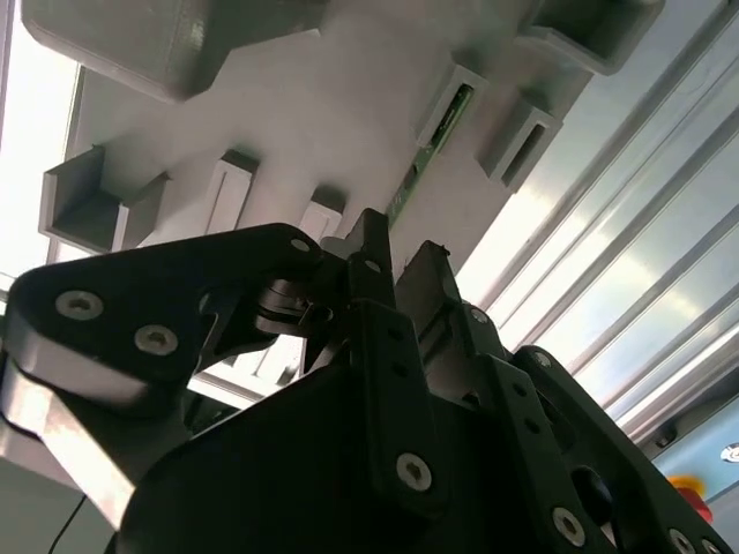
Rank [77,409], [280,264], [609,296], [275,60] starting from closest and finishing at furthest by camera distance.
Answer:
[77,409]
[280,264]
[275,60]
[609,296]

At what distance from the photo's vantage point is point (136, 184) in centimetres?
23.5

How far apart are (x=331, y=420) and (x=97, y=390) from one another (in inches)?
1.42

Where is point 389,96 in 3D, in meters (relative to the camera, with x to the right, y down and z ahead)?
(0.010, -0.080, 0.207)

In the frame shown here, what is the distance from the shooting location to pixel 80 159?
0.213 m

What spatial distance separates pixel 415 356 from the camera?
0.293 ft

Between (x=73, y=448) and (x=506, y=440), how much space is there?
0.229 ft

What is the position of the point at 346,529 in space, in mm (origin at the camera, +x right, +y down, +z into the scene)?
(-3, 34, 61)

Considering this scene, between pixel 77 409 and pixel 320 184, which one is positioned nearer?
pixel 77 409

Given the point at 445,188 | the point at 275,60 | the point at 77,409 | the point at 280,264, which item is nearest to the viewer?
the point at 77,409

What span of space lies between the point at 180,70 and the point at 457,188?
168mm

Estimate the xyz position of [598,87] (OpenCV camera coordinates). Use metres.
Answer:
(0.105, -0.085, 0.207)

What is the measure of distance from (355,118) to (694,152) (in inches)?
6.52

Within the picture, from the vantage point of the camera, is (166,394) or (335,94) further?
(335,94)

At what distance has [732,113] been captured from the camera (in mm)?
210

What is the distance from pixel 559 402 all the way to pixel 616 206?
16.5 cm

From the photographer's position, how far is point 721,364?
286 mm

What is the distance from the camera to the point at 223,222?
0.235 meters

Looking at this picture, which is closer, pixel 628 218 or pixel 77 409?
pixel 77 409

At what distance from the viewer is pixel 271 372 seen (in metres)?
0.311

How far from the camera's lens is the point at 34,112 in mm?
226

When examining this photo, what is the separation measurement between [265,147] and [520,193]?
0.130 m

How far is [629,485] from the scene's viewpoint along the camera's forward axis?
9.0 cm
